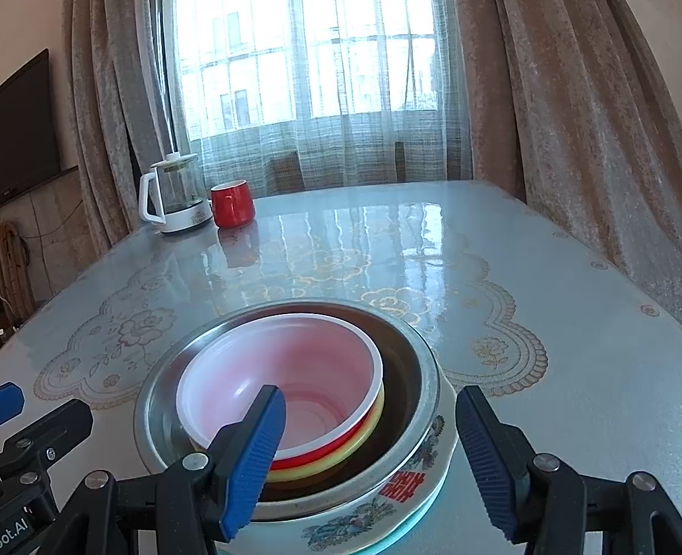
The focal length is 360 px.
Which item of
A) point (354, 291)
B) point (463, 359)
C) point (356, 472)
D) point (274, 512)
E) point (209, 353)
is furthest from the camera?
point (354, 291)

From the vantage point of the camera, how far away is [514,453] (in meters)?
0.073

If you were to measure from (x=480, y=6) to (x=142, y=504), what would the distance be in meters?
1.184

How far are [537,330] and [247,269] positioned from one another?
39.7cm

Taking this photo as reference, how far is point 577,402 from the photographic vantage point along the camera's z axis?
215 millimetres

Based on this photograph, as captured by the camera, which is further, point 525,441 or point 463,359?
point 463,359

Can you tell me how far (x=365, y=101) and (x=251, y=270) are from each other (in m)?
0.828

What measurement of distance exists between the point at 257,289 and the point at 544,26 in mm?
1004

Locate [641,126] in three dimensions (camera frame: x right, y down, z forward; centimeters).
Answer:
(91.0, -48.9, 73.2)

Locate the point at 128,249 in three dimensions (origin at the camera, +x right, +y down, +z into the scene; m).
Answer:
(-0.495, -0.069, 0.722)

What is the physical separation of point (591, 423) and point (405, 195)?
67.4cm

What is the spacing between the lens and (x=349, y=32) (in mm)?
982

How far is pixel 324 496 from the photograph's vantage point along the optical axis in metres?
0.122

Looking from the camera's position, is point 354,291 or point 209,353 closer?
point 209,353

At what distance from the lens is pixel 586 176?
30.79 inches

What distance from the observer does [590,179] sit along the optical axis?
778 mm

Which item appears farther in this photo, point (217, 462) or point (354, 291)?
point (354, 291)

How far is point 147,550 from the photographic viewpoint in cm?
14.8

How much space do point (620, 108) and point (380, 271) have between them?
3.261 ft

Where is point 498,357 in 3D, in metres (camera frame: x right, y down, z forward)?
(0.135, 0.068, 0.280)

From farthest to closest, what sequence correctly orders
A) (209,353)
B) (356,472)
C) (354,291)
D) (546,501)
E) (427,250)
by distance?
(427,250) > (354,291) > (209,353) > (356,472) > (546,501)

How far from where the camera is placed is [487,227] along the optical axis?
56.5cm

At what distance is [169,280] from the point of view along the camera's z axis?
52.3cm
